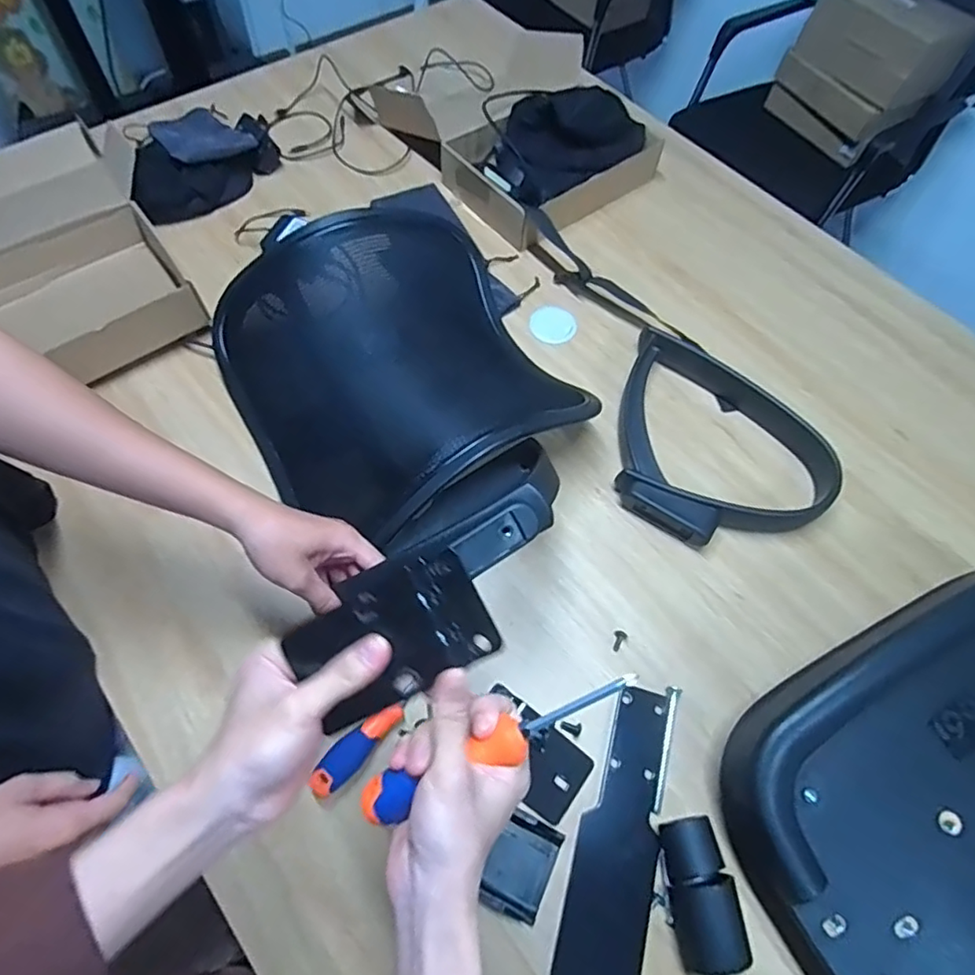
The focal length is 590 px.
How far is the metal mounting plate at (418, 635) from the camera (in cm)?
36.0
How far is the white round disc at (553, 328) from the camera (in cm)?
85.5
